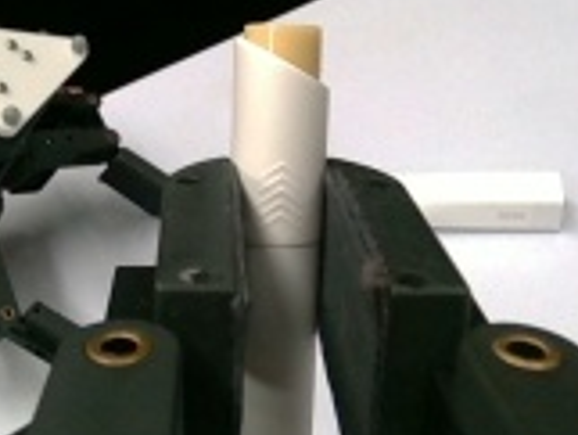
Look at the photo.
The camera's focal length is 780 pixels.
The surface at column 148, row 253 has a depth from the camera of 36.9 cm.
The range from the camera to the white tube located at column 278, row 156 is 9.5 cm.
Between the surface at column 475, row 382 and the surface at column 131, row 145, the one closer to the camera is the surface at column 475, row 382.
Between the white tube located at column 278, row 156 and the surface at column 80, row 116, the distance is 29.1 cm.
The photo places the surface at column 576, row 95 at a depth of 40.6 cm.
